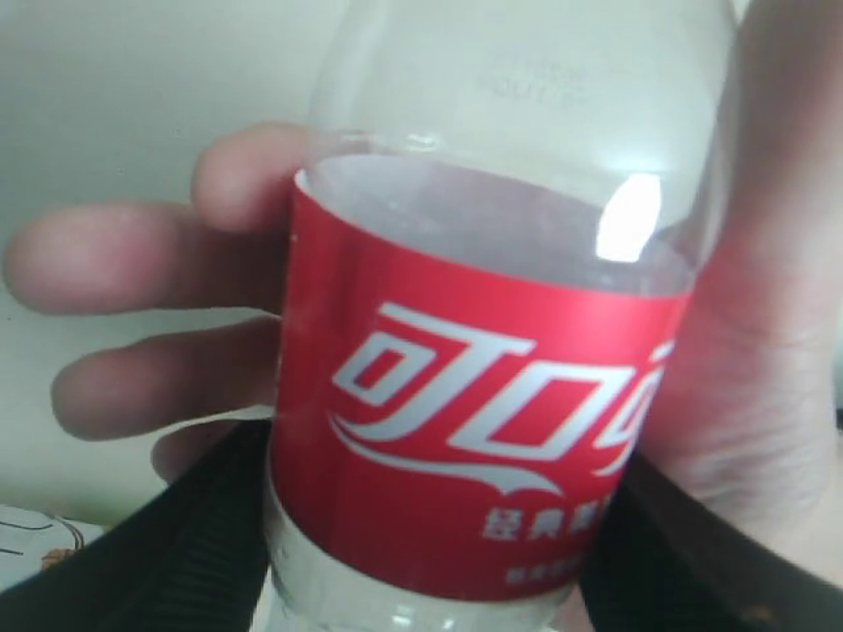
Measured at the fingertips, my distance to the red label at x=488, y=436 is 43 millimetres.
